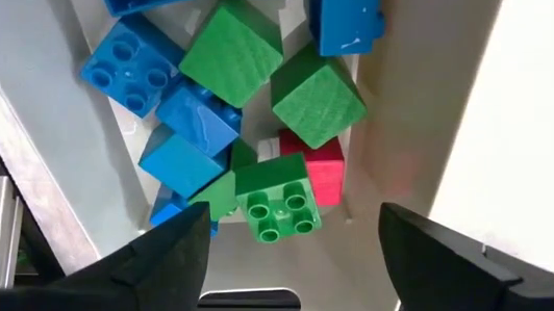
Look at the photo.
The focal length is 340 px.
Query: What depth would a depth sensor at the camera report for the spot at <136, 56>?
1) 41.1 cm
2) 23.7 cm
3) 13.6 cm
4) 71.4 cm
Result: 3
Query: Farther one, the spot at <165, 34> or the spot at <22, 84>?
1) the spot at <165, 34>
2) the spot at <22, 84>
Result: 1
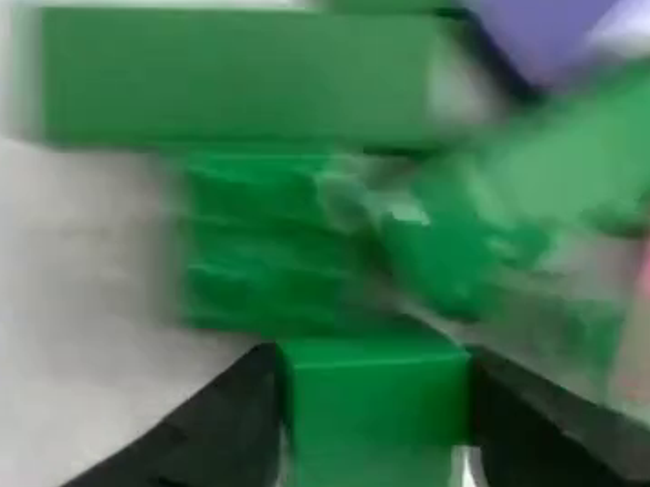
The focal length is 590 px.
Query: What depth would a depth sensor at the camera report for the spot at <92, 283>?
1) 4.9 cm
2) 1.0 cm
3) 2.3 cm
4) 10.7 cm
Result: 4
